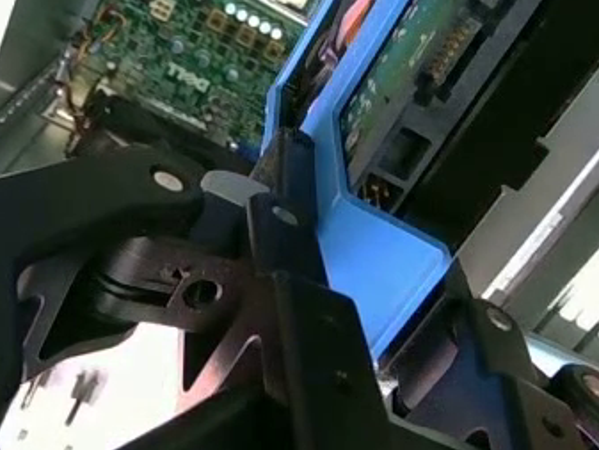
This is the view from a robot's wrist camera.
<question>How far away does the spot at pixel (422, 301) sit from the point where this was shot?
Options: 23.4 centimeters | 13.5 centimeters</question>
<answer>13.5 centimeters</answer>
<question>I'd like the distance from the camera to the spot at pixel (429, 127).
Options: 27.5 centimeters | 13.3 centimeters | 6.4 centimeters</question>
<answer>13.3 centimeters</answer>
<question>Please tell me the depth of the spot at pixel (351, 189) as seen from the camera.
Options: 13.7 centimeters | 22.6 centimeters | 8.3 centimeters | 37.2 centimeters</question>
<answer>13.7 centimeters</answer>
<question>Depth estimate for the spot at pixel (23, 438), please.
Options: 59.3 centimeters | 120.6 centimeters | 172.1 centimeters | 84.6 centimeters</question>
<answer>59.3 centimeters</answer>
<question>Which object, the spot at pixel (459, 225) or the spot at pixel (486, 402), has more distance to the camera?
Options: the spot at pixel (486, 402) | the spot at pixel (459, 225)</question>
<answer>the spot at pixel (459, 225)</answer>
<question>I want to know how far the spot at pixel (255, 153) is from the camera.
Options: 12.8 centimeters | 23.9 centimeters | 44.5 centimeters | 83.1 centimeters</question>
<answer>44.5 centimeters</answer>
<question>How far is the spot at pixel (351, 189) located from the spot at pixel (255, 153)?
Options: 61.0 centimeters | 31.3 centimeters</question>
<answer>31.3 centimeters</answer>
